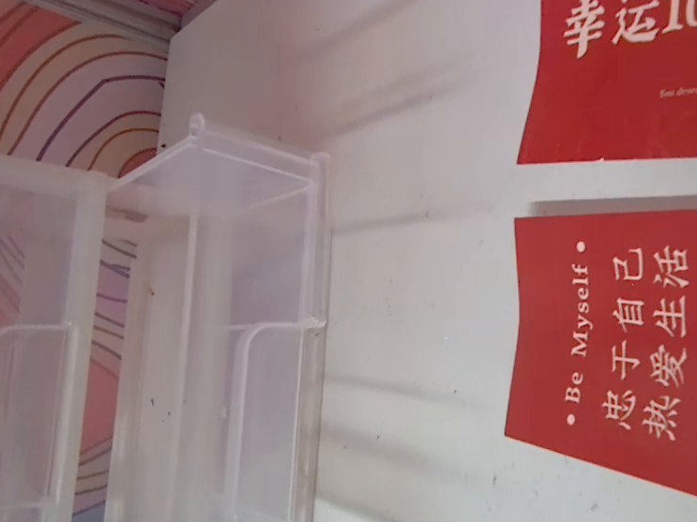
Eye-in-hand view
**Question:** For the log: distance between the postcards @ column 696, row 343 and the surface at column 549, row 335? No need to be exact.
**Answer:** Approximately 7 cm.

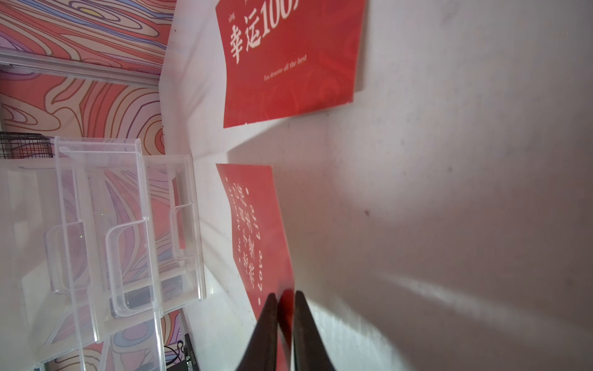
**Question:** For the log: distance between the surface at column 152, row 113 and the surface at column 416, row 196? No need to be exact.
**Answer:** Approximately 88 cm.

